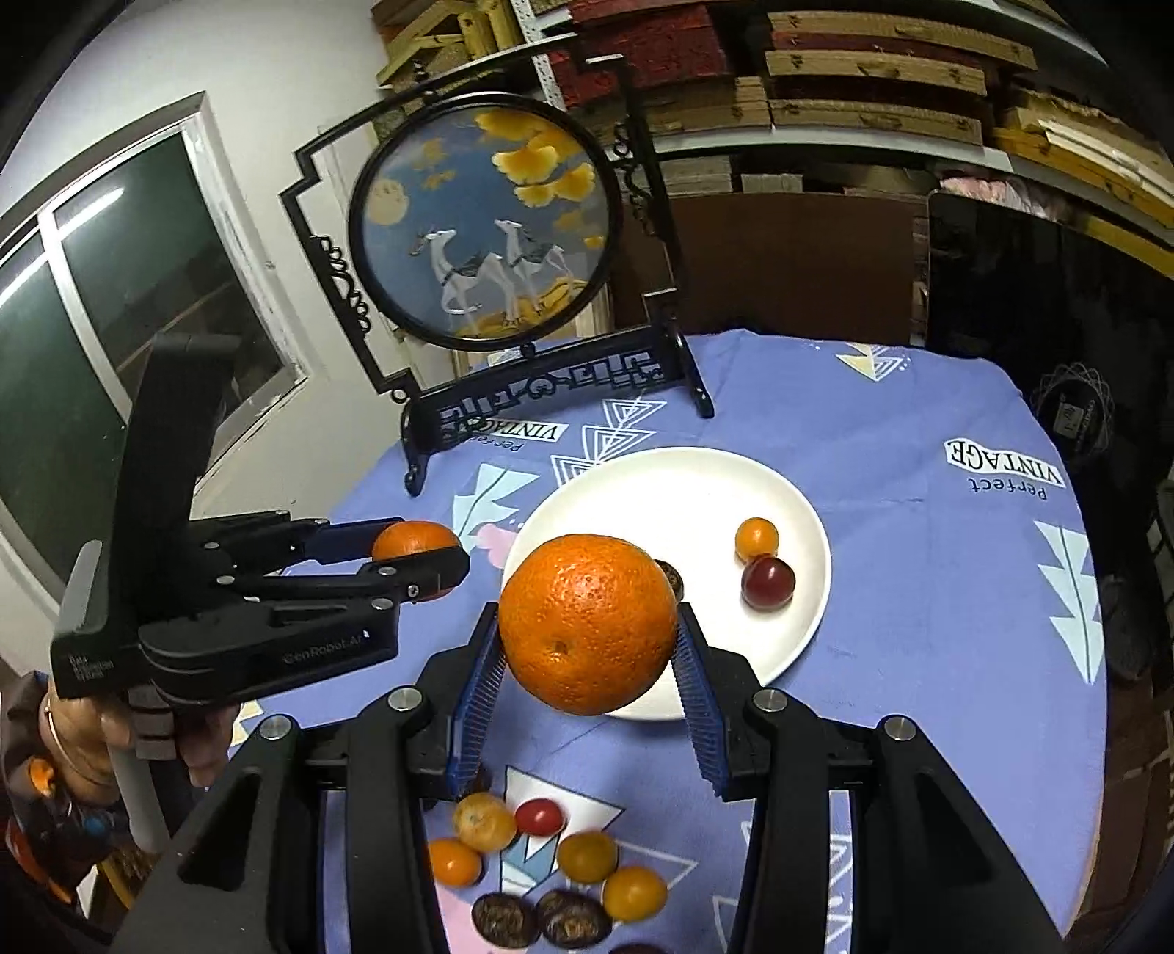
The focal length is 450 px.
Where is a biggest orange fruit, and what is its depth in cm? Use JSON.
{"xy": [588, 607], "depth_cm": 9.6}
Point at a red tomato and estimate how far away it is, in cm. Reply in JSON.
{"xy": [536, 816], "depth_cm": 22.9}
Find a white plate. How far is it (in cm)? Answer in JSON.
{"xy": [679, 501], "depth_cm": 40.9}
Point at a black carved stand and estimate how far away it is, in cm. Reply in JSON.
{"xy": [646, 356], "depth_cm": 53.5}
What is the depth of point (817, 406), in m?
0.461
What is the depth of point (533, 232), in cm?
42.1
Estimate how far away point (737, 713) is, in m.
0.073
